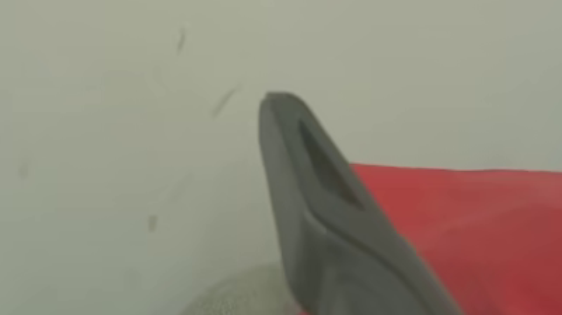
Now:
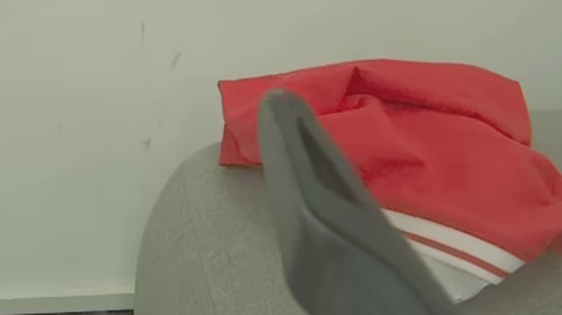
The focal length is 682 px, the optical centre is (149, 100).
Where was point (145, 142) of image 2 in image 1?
[146, 216]
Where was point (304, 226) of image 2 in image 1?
on the gripper
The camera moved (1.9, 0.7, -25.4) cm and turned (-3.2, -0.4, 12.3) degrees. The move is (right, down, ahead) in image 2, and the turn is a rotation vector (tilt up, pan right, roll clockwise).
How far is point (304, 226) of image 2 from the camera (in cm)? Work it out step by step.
Same point in image 1: it moves with the camera, so can't triangulate
Depth: about 8.8 cm
